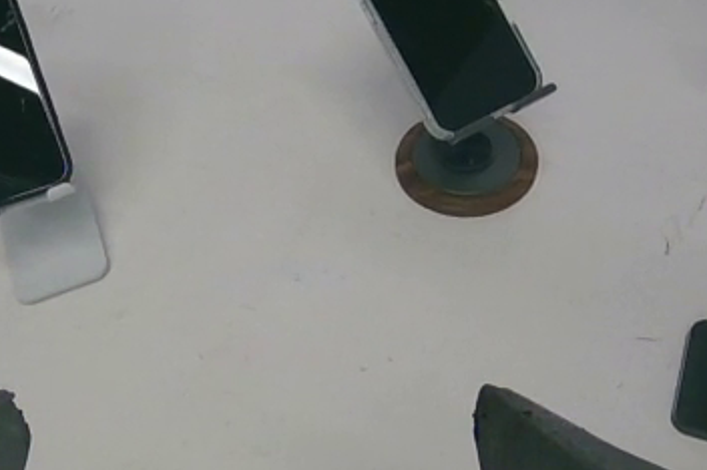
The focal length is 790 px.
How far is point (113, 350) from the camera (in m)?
0.494
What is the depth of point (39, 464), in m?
0.458
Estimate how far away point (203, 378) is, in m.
0.473
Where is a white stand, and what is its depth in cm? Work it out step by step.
Pixel: (57, 254)
Endpoints: (6, 258), (99, 227)
Size in pixels = √((99 - 6)² + (258 - 227)²) = 98 px
Real size ≈ 6.9 cm
Distance = focal length × real size / size in pixels = 790 × 6.9 / 98 = 55.6 cm
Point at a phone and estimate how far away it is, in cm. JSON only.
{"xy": [430, 3], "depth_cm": 45.5}
